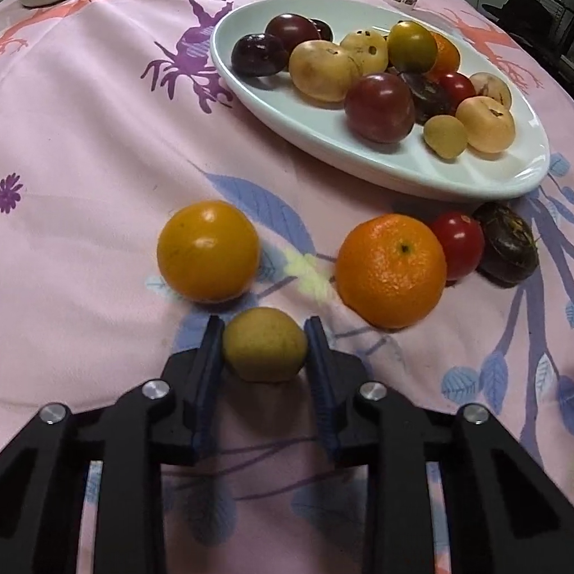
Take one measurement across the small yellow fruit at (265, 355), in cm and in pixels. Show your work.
Real span ≈ 2.6 cm
Endpoints: (265, 306), (265, 383)
Span in the image = 383 − 306 = 77 px
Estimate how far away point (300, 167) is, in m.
0.174
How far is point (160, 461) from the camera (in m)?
0.066
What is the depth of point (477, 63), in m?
0.247
